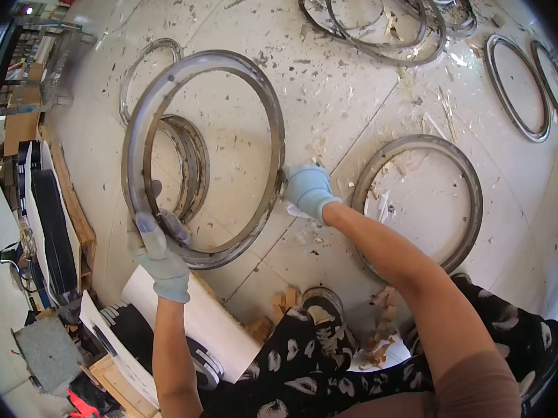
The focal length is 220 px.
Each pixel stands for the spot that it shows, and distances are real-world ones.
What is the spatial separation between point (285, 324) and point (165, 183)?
1.750 feet

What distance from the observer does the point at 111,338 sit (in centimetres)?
44.3

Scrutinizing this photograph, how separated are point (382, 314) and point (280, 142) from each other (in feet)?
1.65

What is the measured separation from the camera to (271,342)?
0.32 m

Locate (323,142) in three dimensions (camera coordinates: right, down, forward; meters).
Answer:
(0.098, -0.146, 0.452)

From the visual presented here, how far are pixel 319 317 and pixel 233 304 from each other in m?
0.28

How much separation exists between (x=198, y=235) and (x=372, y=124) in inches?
21.53

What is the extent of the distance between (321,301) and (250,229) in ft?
0.81

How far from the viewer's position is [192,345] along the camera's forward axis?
1.754ft

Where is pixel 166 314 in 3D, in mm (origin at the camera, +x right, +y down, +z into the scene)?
(-152, 143, 236)

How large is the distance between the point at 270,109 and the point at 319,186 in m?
0.19

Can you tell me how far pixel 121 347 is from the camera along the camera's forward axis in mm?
430

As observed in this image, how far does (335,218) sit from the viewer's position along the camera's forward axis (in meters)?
0.34

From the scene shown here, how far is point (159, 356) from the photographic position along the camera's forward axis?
227 millimetres

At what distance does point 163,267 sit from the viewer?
0.21 metres

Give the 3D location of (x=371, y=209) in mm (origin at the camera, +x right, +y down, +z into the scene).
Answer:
(203, 0, 444)

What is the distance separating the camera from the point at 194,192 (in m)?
0.55

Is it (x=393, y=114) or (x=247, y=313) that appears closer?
(x=393, y=114)

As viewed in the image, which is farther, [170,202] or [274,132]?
[170,202]

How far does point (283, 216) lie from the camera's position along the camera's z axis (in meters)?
0.50

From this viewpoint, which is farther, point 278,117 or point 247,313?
point 247,313
